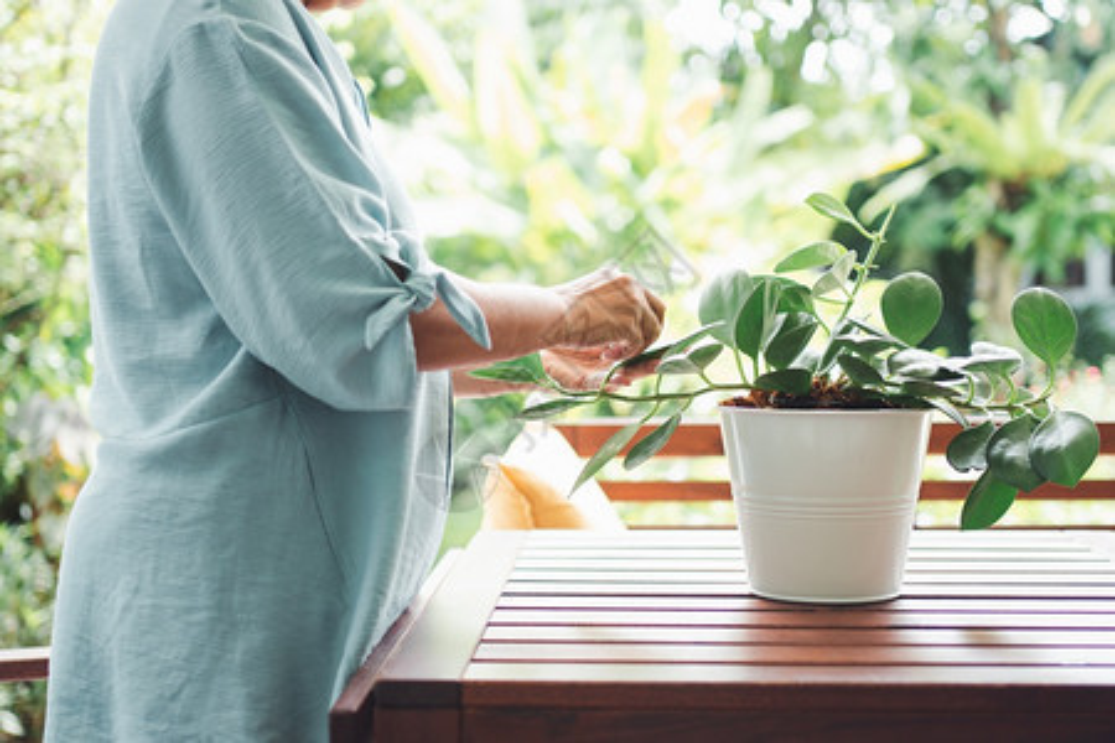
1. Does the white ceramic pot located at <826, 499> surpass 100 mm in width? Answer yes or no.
yes
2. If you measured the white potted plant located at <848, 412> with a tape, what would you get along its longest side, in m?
about 0.498 m
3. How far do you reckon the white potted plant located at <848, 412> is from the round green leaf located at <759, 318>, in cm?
about 10.3 cm
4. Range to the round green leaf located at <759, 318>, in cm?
about 144.5 cm
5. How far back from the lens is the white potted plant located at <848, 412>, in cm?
about 143.8 cm
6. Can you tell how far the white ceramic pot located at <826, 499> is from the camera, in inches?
about 57.5 in
